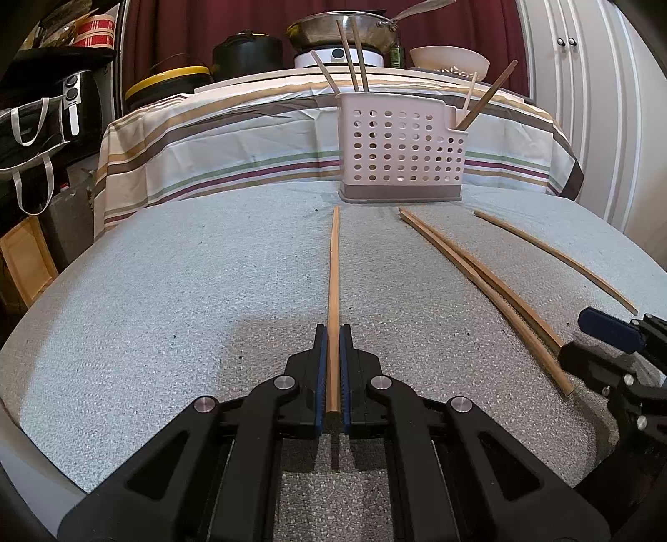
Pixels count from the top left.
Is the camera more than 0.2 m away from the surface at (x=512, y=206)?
yes

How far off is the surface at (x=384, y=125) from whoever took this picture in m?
About 0.275 m.

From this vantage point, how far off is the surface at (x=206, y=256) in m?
Looks like 0.220 m.

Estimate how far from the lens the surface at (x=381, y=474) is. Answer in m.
0.075 m from the camera.

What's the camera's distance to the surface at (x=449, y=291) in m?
Roughly 0.166 m from the viewpoint.

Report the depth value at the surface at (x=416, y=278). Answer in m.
About 0.180 m.

